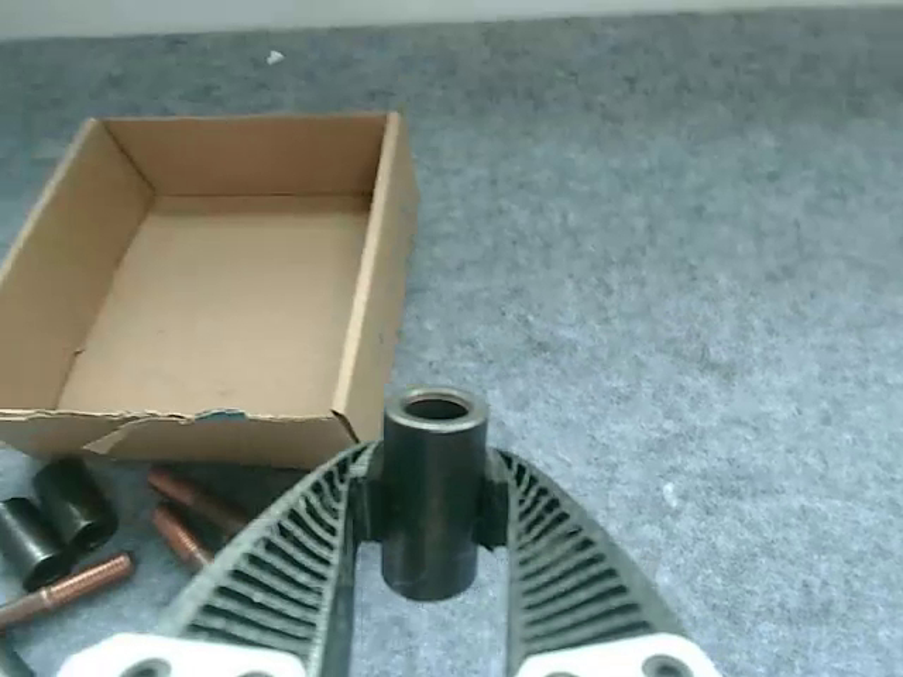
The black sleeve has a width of 0.017 metres.
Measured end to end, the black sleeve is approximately 0.039 metres.
